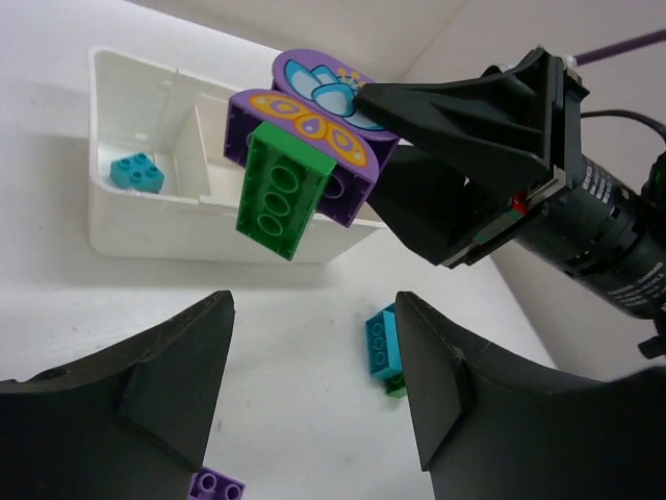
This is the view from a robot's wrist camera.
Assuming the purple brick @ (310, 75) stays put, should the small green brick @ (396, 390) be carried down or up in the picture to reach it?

up

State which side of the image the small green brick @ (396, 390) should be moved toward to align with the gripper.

left

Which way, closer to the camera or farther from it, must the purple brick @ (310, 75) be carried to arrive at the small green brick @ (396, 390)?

farther

